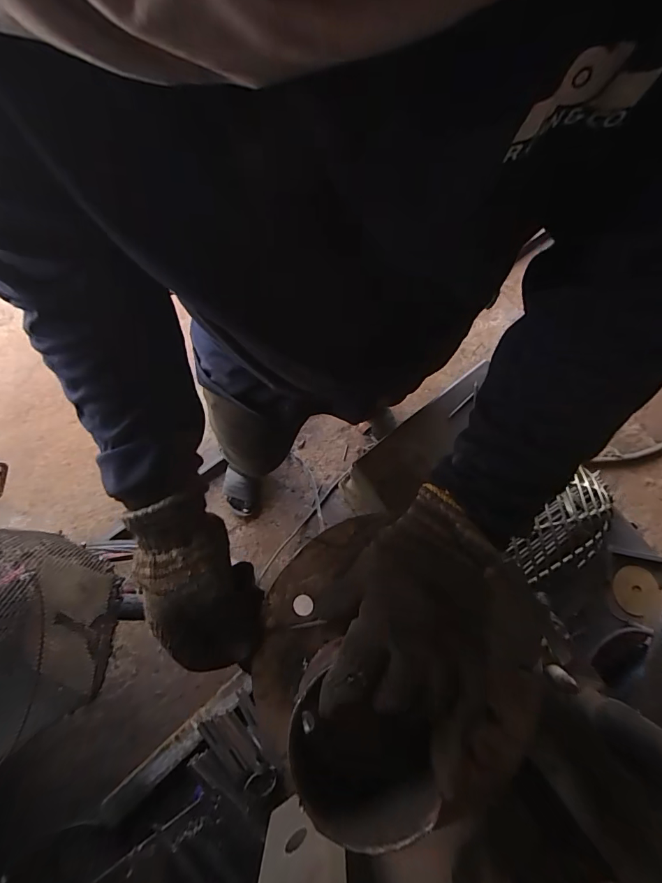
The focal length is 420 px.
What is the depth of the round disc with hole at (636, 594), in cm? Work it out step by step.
Edge pixels: (636, 565), (636, 617)
Real size ≈ 8.8 cm
Size in the image = 617 − 565 = 52 px
Distance = focal length × real size ÷ size in the image = 420 × 8.8 ÷ 52 = 71.1 cm
